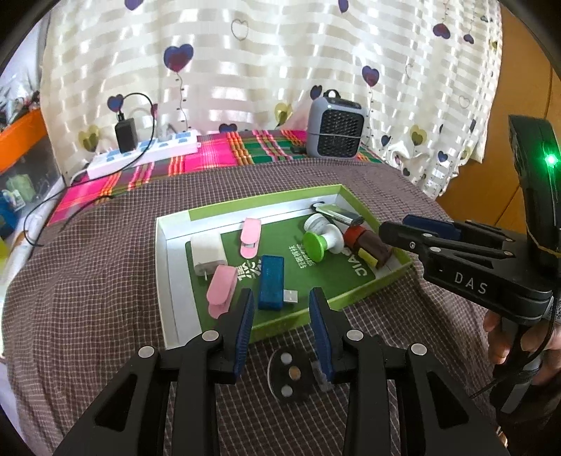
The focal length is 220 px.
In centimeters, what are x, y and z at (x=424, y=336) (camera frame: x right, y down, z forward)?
(15.4, 10.5, 17.5)

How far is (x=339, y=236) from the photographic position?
0.217 m

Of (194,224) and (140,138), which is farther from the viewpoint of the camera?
(140,138)

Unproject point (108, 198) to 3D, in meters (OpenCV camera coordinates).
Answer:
(-0.254, -0.059, 0.243)

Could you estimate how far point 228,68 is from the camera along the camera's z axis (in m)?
0.346

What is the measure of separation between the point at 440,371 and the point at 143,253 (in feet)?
0.889

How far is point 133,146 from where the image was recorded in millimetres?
337

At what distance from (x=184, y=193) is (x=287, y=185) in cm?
15.9

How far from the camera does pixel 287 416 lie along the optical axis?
0.124 metres

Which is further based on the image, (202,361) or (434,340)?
(434,340)

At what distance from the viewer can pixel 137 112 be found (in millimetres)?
355

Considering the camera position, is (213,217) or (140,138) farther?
(140,138)

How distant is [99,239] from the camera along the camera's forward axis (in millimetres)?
213

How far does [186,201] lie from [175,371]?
0.835 ft

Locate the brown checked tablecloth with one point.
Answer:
[88,298]

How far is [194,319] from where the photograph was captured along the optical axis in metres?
0.169

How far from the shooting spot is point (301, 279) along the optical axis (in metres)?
0.212

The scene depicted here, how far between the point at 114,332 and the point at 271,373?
15.0cm
